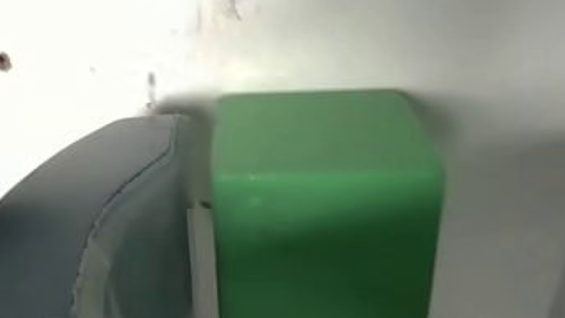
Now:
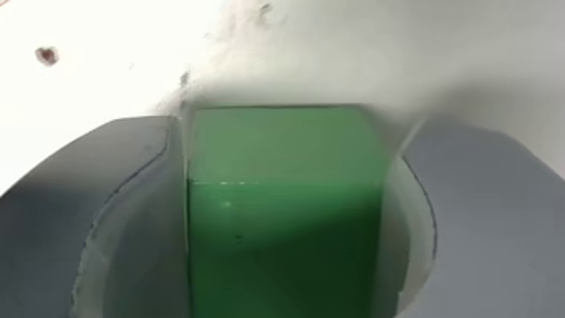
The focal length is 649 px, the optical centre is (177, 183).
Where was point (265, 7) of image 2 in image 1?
out of view
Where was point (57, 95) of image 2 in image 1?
[15, 102]
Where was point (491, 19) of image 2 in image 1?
out of view
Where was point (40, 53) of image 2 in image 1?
out of view
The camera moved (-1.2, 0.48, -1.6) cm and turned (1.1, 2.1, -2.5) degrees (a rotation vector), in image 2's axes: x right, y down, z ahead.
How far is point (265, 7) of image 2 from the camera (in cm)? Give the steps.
In image 1: out of view, so can't triangulate
Depth ≈ 15.4 cm
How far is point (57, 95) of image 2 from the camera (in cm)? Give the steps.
In image 1: (15, 102)
Lens distortion: small
Corrected for the turn = (15, 102) rotated by (-1.1, -2.1, 2.5) degrees = (-7, 106)
Parallax in x = -7 − 57 = -64 px
Pixels from centre = -7 − 177 = -184 px
Depth = (focal length × move right − pixels from centre × move ahead) / parallax = (649 × (-1.2) − (-184) × (-1.6)) / (-64) = (-778.8 − 294.4) / (-64) = -1073.2 / (-64) = 16.8 cm
